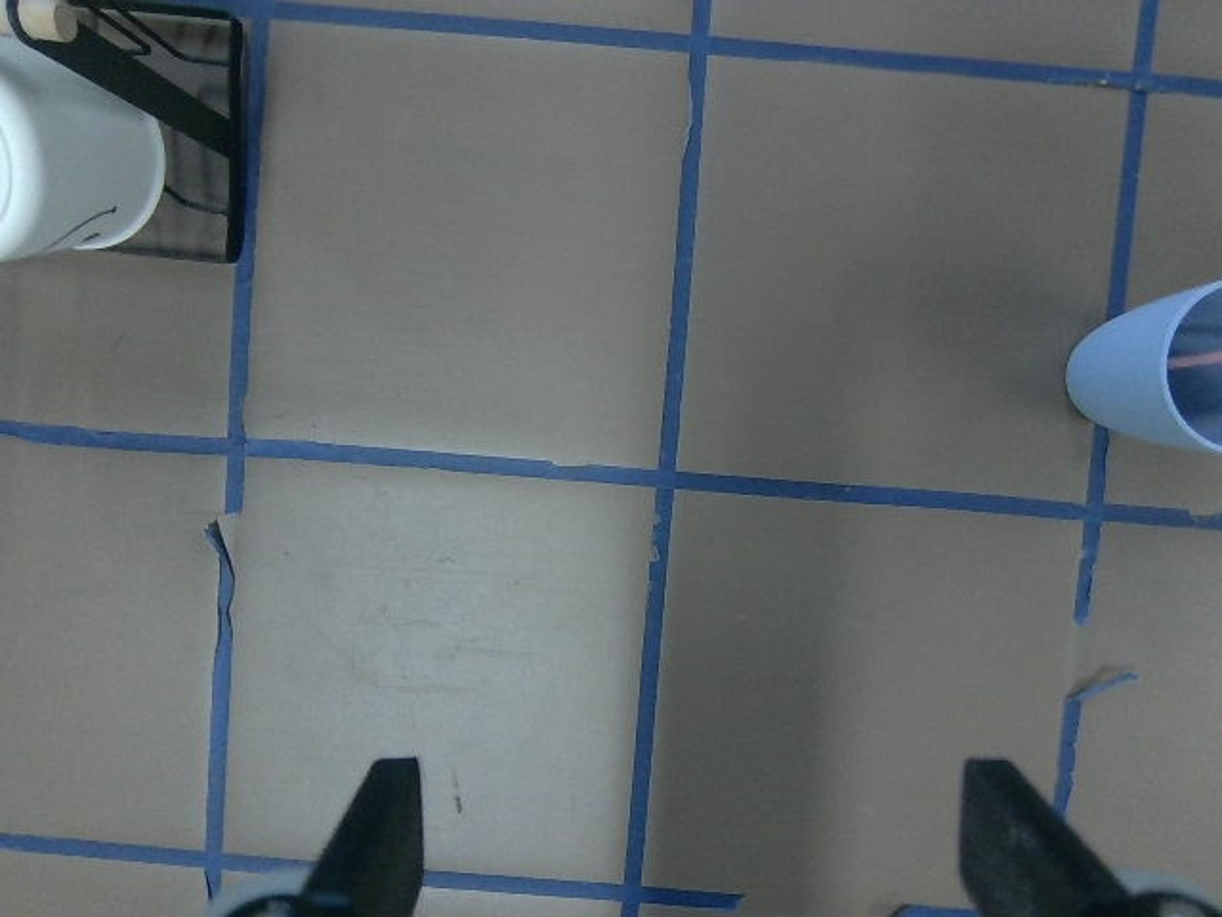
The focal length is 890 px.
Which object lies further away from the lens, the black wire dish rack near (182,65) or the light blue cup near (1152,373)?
The black wire dish rack.

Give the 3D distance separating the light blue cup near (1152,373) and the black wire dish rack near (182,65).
512 mm.

